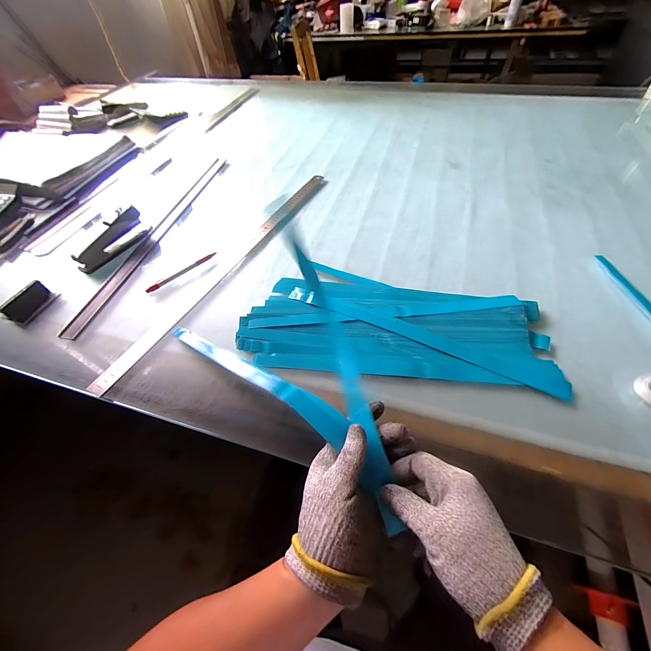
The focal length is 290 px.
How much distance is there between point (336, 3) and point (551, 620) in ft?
8.610

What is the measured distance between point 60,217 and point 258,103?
2.483 feet

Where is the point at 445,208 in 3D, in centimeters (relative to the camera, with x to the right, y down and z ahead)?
(24.9, -24.4, 61.1)

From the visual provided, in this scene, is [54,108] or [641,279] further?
[54,108]

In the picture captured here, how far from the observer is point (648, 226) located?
0.536 meters

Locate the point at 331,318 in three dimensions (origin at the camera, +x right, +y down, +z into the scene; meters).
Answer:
(0.008, -0.010, 0.426)

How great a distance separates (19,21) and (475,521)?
81.52 inches

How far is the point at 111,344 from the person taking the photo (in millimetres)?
452

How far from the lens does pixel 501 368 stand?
376 millimetres

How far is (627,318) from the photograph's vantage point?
41.5 cm

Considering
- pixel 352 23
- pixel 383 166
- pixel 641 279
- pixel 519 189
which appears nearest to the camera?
pixel 641 279

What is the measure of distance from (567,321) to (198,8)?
8.065 feet

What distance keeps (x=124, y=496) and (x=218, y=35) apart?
2.594m

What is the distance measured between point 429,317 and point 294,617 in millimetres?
354

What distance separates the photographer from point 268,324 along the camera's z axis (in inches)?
17.20

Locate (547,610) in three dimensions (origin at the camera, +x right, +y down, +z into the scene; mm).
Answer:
(138, 177, 182)

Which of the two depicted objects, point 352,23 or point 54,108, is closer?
point 54,108

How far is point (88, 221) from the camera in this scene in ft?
2.253

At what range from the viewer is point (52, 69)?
1.195m

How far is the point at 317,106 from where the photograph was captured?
96.3 centimetres

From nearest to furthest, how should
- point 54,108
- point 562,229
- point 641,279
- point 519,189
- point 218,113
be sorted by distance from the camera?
point 641,279
point 562,229
point 519,189
point 54,108
point 218,113

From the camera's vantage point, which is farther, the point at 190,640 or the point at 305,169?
the point at 305,169

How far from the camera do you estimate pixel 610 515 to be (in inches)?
31.81
